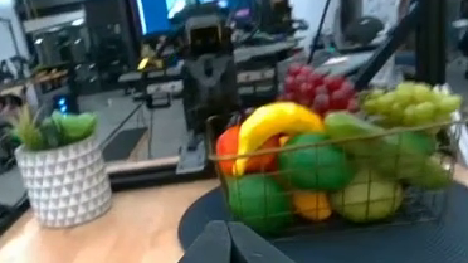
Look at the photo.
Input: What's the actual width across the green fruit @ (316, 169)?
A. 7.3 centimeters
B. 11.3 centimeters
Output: A. 7.3 centimeters
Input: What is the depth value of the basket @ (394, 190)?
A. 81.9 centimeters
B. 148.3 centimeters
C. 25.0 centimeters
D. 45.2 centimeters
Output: D. 45.2 centimeters
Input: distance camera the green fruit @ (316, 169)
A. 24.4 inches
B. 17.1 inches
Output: B. 17.1 inches
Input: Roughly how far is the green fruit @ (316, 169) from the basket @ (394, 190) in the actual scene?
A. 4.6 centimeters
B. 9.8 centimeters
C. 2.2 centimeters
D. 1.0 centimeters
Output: B. 9.8 centimeters
